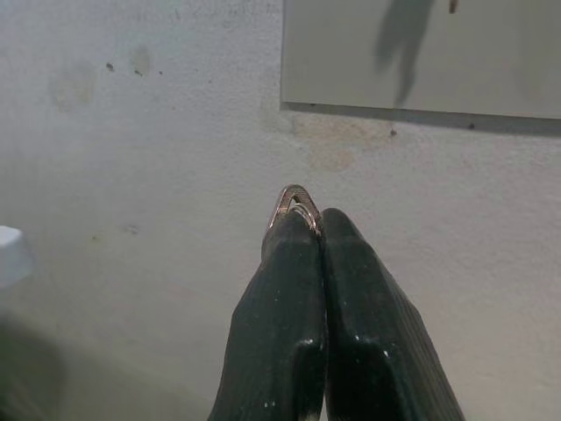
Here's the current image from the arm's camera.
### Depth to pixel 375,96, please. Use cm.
Somewhere near 25 centimetres.

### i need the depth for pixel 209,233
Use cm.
It's roughly 37 centimetres from the lens.

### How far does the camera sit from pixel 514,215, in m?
I'd estimate 0.25 metres.

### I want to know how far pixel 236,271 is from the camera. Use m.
Approximately 0.38 metres.

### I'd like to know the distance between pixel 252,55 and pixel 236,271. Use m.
Around 0.21 metres, point to point.

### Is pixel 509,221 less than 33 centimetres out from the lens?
yep

